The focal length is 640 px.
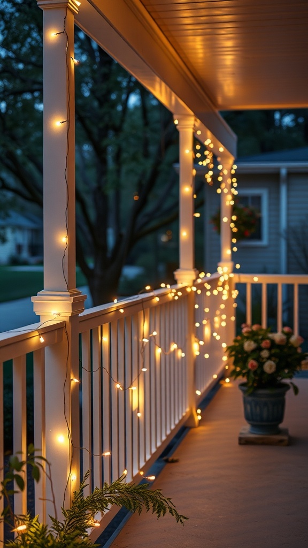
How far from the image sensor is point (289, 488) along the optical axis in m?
3.64

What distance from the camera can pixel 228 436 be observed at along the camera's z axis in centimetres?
472

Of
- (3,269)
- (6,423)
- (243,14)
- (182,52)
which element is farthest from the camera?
(3,269)

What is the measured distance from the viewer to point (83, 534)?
6.89 ft

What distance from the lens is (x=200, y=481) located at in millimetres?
3748

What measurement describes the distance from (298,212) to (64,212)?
9991 mm

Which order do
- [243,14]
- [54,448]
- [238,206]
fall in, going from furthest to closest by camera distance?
[238,206] > [243,14] > [54,448]

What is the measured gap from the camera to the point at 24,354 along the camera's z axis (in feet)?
6.99

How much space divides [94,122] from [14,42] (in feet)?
7.10

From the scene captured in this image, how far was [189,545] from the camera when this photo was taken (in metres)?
2.91

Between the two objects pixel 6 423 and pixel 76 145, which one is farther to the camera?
pixel 76 145

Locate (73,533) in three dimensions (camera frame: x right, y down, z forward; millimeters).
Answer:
(-255, 824, 2041)

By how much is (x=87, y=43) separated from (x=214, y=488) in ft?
25.2

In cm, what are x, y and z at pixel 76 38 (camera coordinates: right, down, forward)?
(-121, -365, 996)

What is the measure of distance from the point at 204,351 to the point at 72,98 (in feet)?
12.0

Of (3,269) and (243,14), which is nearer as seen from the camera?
(243,14)

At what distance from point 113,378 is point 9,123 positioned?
696 cm

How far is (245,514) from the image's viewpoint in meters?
3.26

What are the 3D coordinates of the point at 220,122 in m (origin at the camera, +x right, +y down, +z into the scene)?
(0.65, -1.48, 6.26)

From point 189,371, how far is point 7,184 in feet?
19.6

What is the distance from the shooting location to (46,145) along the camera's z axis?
2.38 meters

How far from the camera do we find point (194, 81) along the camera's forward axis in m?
4.84

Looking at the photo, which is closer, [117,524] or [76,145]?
[117,524]
